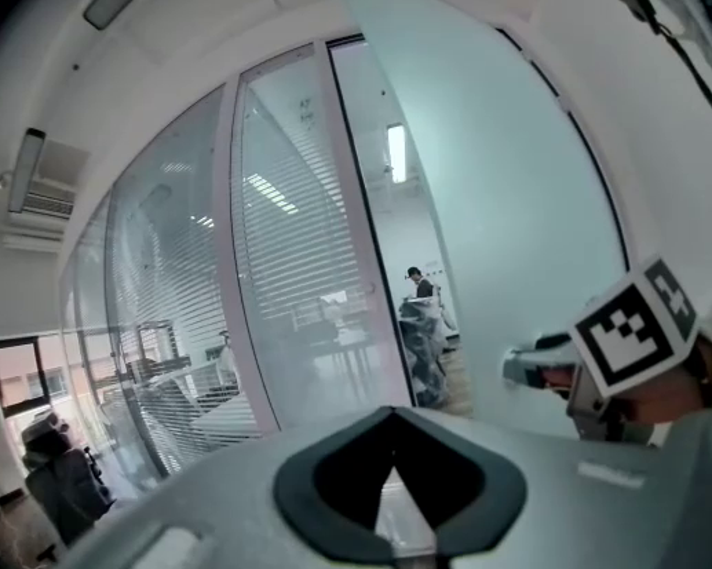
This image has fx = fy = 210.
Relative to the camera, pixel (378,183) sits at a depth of 383.0cm.
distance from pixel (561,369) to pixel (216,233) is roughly 81.3cm
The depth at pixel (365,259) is 51.5cm.
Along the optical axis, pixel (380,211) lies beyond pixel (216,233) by 336.4cm.
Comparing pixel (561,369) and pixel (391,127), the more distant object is pixel (391,127).
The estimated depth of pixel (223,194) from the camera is 60.8cm.
